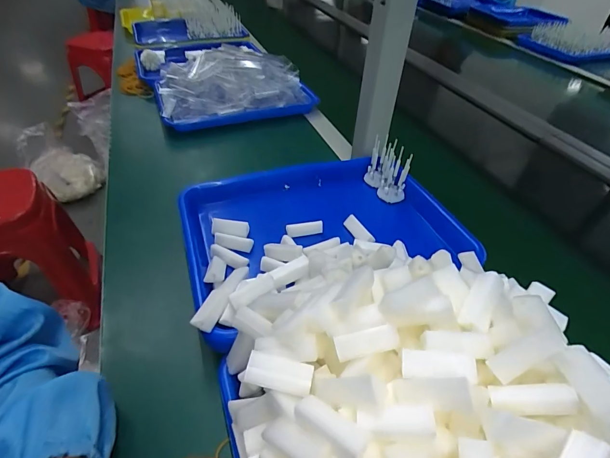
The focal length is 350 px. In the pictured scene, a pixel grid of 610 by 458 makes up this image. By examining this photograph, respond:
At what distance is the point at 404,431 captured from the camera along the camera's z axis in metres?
0.204

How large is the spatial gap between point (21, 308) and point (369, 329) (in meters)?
0.298

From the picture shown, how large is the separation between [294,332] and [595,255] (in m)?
1.566

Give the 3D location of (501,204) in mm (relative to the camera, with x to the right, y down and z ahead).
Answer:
(969, -122, 1739)

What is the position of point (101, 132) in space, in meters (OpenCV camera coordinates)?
(-0.903, -0.430, 1.571)

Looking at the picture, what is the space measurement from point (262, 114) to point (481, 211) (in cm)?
141.6

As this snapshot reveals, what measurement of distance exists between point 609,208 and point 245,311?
4.911 ft

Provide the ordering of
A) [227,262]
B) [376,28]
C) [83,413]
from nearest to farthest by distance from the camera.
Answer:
[83,413]
[227,262]
[376,28]

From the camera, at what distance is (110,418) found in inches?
11.12

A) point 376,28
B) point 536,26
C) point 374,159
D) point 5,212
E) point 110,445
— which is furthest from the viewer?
point 536,26

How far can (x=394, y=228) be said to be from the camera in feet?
1.838

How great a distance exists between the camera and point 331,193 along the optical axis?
56.3cm

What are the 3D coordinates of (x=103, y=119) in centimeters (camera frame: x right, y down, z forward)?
(-86.7, -47.3, 152.3)

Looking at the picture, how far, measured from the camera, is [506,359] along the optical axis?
22.7 cm

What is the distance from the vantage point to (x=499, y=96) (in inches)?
51.25

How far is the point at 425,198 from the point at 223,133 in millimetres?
436

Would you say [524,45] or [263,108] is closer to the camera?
[263,108]

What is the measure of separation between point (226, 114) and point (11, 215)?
696 mm

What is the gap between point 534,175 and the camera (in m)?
1.728

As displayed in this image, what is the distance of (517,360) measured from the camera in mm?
225

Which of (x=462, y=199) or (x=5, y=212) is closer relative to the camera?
(x=5, y=212)

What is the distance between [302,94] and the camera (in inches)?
31.43

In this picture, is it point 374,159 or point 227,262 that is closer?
point 227,262
